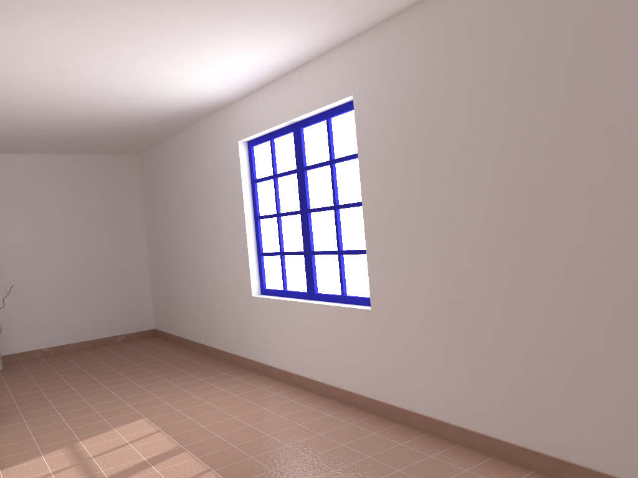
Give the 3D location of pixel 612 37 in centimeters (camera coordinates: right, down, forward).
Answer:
(120, -82, 226)

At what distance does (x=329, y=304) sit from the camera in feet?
13.4

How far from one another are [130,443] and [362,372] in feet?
5.21

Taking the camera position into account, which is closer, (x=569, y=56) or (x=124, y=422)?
(x=569, y=56)

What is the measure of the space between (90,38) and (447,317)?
261 cm

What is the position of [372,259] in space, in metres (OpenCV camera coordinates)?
(0.35, 0.14, 3.63)

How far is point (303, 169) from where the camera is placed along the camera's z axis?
439cm

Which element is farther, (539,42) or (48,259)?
(48,259)

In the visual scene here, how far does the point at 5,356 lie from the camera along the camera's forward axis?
6.56 m

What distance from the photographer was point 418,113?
318cm

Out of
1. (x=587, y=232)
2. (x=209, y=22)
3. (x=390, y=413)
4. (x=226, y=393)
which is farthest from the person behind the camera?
(x=226, y=393)

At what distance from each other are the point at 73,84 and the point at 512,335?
3.49 metres

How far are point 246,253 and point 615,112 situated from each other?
11.4 ft

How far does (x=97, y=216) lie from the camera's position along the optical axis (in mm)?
7210

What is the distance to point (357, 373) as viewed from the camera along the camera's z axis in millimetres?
3868

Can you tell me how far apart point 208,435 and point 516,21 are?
9.85 ft

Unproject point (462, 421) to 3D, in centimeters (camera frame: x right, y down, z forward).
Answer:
(80, 102, 310)

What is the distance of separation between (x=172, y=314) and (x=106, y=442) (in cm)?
337

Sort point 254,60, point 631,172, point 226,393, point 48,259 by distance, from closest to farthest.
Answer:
point 631,172 → point 254,60 → point 226,393 → point 48,259

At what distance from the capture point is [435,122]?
308 centimetres

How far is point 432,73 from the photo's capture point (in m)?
3.07

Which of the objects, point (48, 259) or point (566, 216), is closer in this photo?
point (566, 216)

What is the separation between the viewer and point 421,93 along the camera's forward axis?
3.15 m
